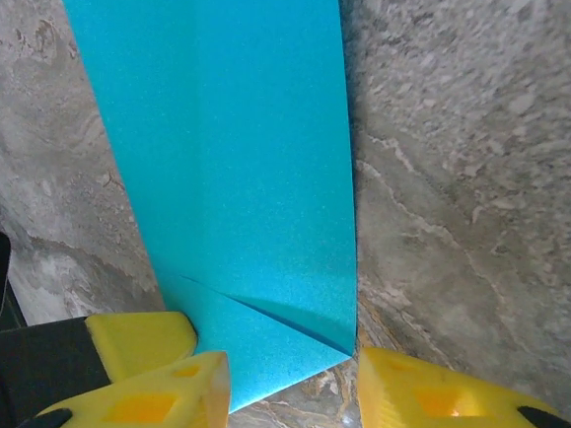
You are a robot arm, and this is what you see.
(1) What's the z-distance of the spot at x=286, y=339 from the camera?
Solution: 12.2 cm.
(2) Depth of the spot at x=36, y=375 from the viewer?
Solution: 12.9 cm.
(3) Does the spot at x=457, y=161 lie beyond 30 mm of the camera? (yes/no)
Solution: Yes.
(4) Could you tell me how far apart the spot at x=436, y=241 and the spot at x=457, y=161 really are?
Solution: 1.7 cm.
